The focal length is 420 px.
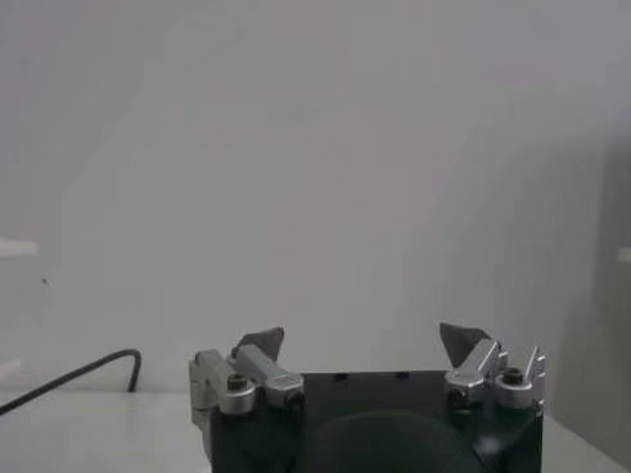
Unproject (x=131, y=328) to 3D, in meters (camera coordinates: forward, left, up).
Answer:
(0.540, 0.225, -0.114)

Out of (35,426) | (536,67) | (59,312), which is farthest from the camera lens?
(536,67)

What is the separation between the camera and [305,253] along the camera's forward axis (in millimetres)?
564

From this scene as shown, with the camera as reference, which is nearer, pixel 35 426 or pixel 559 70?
pixel 35 426

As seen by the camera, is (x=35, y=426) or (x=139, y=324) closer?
(x=35, y=426)

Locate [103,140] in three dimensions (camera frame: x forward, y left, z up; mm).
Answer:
(542, 258, 117)

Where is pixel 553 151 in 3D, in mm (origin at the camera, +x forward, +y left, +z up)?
(607, -357, 129)

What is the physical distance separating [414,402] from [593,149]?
648 millimetres

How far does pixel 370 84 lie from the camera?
0.574 metres

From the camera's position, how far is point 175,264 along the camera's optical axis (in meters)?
0.547

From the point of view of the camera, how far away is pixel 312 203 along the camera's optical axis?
566mm

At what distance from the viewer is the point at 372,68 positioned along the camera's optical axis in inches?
22.60

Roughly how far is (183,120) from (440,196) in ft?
1.163

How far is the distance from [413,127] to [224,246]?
30.1 cm

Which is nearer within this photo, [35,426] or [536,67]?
[35,426]

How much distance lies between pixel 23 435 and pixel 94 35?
1.470ft

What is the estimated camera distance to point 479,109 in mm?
592

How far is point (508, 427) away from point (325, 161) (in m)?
0.472

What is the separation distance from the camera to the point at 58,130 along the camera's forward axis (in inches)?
21.19

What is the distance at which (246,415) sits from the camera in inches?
5.50

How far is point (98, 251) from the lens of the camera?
0.538 m

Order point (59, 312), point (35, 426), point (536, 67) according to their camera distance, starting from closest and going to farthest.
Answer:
1. point (35, 426)
2. point (59, 312)
3. point (536, 67)

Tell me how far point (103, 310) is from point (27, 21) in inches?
13.98
